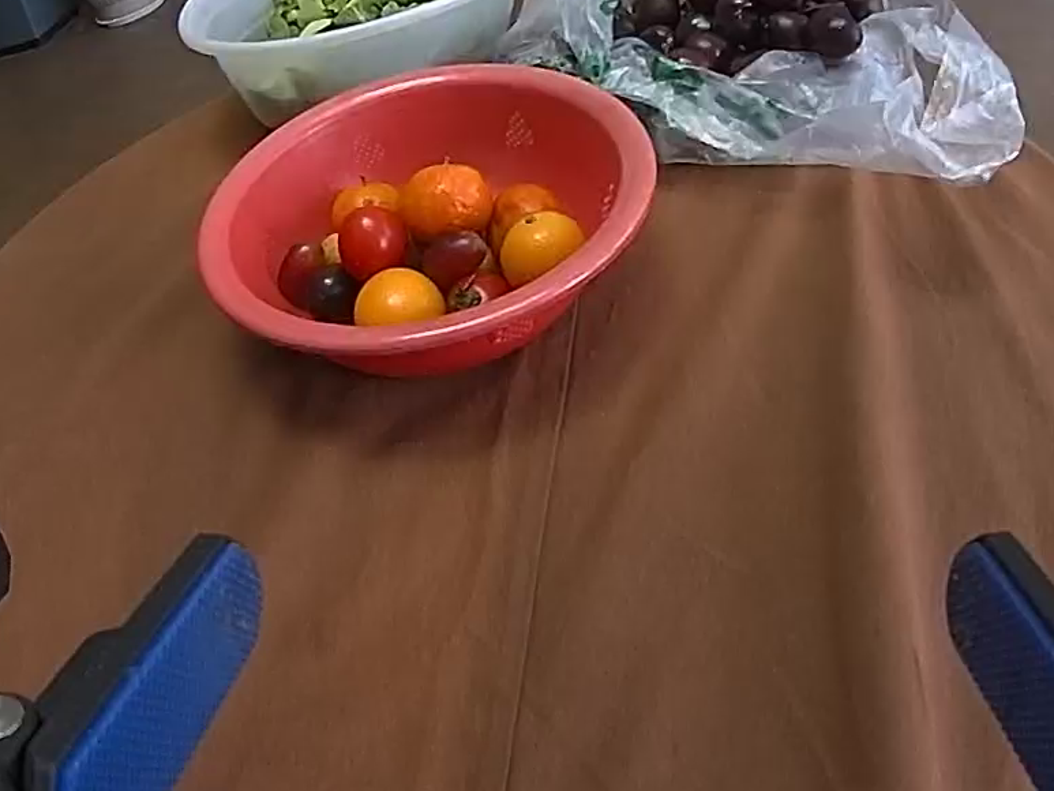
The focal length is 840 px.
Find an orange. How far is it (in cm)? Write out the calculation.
Location: (541, 237)
Opposite edges: (501, 266), (572, 218)
Apparent size = √((572 − 501)² + (266 − 218)²) = 86 px
Real size ≈ 3.4 cm
Distance = focal length × real size / apparent size = 840 × 3.4 / 86 = 33.2 cm
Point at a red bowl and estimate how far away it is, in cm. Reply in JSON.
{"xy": [512, 120], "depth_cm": 40.4}
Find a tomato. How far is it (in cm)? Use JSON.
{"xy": [375, 237], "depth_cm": 33.6}
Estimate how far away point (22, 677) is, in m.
0.23
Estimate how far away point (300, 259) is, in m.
0.35
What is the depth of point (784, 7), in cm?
43.5
